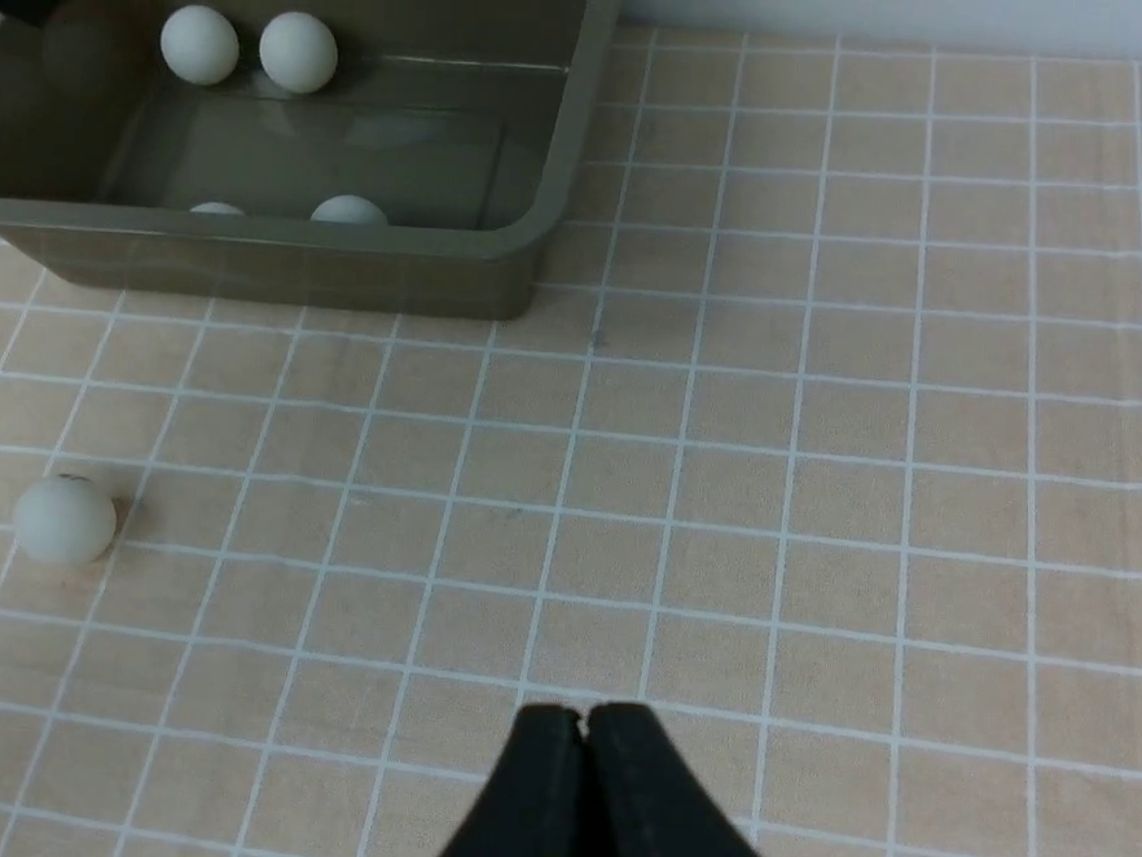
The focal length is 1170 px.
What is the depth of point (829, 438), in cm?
50.5
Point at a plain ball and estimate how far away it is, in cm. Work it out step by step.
Position in the image: (67, 509)
Endpoints: (64, 475), (64, 563)
Apparent size = 563 − 475 = 88 px
Actual size ≈ 3.8 cm
Distance = focal length × actual size / apparent size = 1170 × 3.8 / 88 = 50.5 cm
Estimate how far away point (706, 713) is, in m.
0.456
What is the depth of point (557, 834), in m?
0.089
